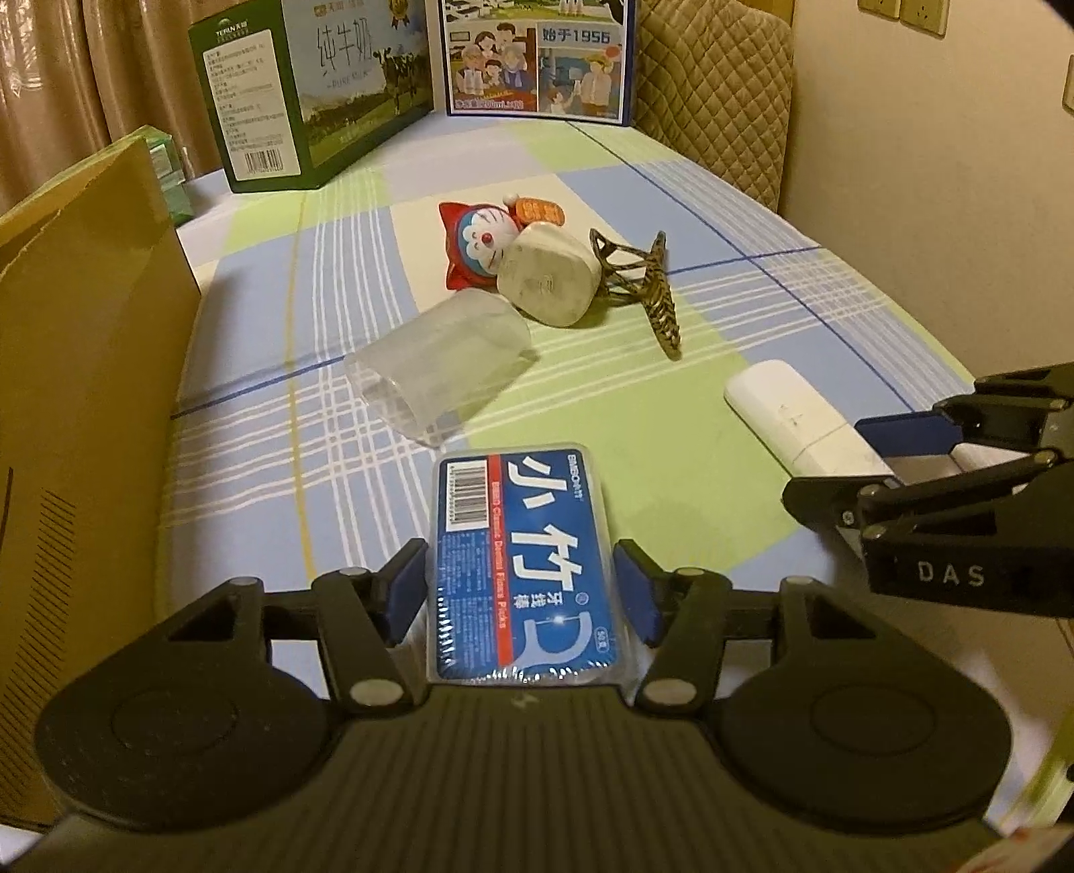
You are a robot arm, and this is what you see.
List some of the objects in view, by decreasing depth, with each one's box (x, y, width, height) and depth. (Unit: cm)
- brown quilted chair: [635, 0, 158, 210], 57.6 cm
- green milk carton box: [189, 0, 243, 192], 32.5 cm
- red cat figurine: [439, 202, 81, 88], 25.1 cm
- translucent plastic cup: [344, 289, 188, 156], 21.5 cm

